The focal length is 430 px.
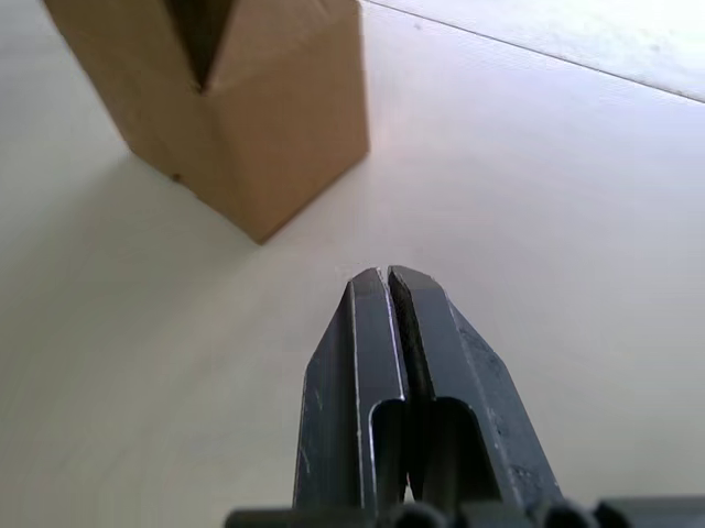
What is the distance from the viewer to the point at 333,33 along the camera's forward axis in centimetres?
15.8

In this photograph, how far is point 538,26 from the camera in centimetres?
27.9

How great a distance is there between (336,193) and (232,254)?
55 mm

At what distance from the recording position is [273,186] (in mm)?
175

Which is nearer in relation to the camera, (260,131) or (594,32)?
(260,131)

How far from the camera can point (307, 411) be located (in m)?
0.062

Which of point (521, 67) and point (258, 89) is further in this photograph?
point (521, 67)

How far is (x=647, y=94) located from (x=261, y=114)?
205mm

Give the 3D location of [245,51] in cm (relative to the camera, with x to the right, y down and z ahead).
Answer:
(-3.4, -6.7, 13.3)

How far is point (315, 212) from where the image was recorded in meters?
0.192

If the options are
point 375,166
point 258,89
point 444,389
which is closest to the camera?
point 444,389

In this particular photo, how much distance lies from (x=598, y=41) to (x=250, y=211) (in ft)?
0.790

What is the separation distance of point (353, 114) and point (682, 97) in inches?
6.87

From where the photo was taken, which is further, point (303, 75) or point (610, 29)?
point (610, 29)

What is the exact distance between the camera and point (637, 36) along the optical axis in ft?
0.842

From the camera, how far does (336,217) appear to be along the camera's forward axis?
0.189 m

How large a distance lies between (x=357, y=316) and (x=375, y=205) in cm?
12.6

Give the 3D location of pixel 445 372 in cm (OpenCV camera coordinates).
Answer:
(1.3, 1.6, 6.2)

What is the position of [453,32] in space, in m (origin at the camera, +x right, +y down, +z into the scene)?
(0.066, -0.155, 0.284)

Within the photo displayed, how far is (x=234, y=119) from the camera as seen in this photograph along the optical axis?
143 mm

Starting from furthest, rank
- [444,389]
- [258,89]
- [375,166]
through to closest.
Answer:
[375,166] → [258,89] → [444,389]

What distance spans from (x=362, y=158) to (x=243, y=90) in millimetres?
85

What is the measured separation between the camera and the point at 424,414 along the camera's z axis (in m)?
0.062
